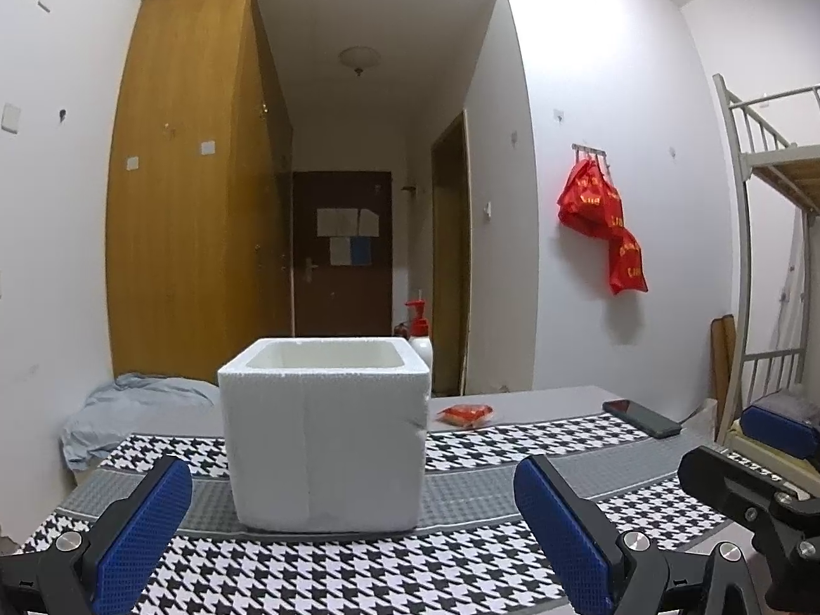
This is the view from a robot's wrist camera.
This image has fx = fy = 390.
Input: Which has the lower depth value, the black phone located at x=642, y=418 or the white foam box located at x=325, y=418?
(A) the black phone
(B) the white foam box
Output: (B) the white foam box
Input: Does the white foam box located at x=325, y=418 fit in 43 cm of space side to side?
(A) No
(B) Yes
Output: (B) Yes
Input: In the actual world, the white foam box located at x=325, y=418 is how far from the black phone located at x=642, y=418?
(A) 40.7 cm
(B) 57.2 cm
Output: (B) 57.2 cm
